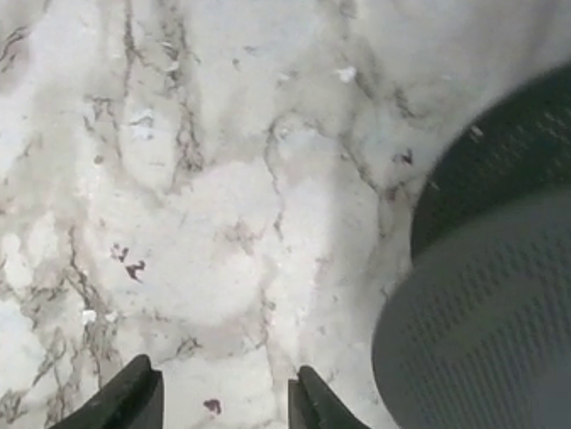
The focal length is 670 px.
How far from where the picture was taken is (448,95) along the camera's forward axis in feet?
1.02

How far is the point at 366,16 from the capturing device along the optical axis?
304mm

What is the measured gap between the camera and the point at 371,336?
32.5 centimetres

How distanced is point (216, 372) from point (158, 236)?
0.242ft

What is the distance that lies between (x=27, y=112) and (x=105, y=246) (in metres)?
0.07

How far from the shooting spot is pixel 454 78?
1.014 ft

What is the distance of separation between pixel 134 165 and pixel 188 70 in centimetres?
5.0

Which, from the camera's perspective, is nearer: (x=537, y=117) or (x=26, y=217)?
(x=537, y=117)

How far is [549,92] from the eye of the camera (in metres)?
0.22

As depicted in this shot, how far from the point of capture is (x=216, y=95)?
307 mm

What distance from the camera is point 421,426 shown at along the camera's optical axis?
0.833 feet

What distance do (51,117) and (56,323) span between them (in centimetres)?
9.9

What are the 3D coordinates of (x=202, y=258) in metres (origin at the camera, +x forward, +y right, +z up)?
(0.318, -0.040, -0.022)

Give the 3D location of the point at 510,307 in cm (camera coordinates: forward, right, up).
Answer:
(20.4, 6.9, -2.9)

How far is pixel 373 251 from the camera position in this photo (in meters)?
0.32

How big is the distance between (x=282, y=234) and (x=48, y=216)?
0.11 m

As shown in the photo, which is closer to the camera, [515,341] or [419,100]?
[515,341]

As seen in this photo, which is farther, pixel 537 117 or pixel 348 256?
pixel 348 256

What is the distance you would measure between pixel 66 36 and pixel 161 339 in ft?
0.48

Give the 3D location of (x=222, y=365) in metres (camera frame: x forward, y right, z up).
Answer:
(0.326, -0.031, -0.076)

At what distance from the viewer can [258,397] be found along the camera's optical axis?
329 millimetres
